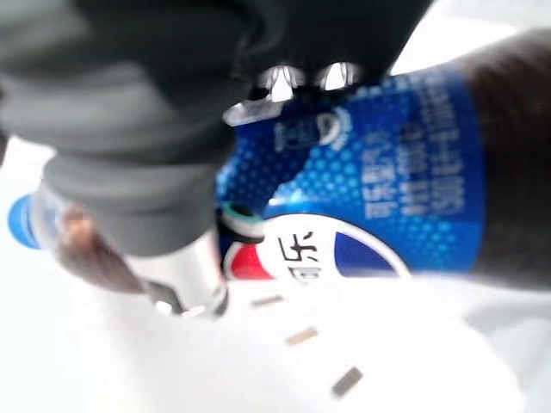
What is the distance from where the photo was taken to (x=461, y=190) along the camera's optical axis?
71 mm

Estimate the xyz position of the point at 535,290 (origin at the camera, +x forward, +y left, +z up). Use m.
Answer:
(0.080, -0.082, -0.021)

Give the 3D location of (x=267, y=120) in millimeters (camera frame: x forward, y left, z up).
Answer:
(85, -2, 31)

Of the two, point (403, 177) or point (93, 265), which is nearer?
point (403, 177)

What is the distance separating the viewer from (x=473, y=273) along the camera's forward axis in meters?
0.080

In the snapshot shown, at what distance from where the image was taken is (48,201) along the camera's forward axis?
0.321 ft

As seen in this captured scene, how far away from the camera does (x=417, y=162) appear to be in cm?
7.0

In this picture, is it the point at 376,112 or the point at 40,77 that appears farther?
the point at 376,112

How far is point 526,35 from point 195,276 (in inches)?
4.50

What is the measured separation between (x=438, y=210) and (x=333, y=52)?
0.051m

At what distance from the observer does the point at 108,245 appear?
0.320ft

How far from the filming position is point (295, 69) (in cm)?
8.0

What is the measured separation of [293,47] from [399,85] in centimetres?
3.4

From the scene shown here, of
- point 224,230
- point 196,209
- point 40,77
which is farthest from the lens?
point 224,230

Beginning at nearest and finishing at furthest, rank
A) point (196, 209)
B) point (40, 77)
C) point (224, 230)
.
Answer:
1. point (40, 77)
2. point (196, 209)
3. point (224, 230)

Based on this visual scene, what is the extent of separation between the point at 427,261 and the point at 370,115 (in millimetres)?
46

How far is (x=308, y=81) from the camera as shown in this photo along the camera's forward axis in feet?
0.273

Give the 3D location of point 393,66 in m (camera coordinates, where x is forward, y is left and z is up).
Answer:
(0.081, -0.040, 0.047)

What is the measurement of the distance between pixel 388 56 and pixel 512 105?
3.3 centimetres

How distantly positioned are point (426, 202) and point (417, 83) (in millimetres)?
34

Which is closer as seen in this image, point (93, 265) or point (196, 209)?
point (196, 209)

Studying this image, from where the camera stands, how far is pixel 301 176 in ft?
0.264

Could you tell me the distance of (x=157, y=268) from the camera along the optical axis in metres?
0.073
